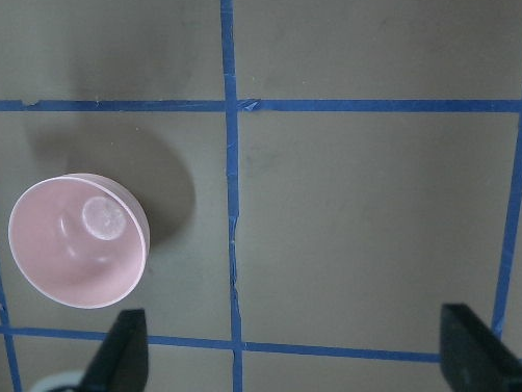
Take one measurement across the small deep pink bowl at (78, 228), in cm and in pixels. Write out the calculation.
Physical span ≈ 12.0 cm
Opposite edges: (9, 241), (149, 241)
Apparent span = 149 − 9 = 140 px
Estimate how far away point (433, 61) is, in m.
0.377
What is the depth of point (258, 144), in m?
0.413
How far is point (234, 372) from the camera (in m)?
0.480
